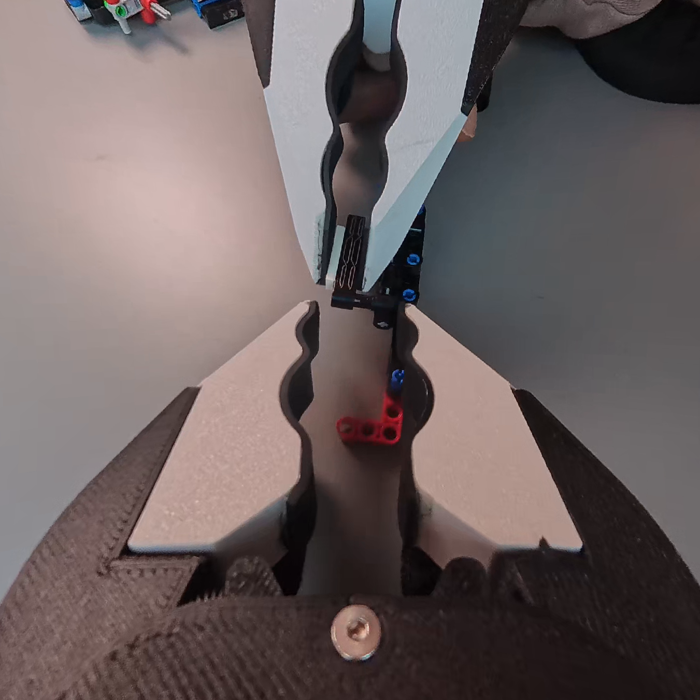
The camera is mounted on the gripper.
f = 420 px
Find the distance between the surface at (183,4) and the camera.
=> I'd estimate 27.1 cm.
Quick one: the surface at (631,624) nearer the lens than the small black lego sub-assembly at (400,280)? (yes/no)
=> yes
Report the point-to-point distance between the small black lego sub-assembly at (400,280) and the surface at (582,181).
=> Roughly 12.2 cm.
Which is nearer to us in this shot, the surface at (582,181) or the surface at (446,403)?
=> It looks like the surface at (446,403) is nearer.
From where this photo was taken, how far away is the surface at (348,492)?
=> Looks like 15.0 cm.
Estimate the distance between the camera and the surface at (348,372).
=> The depth is 16.9 cm.
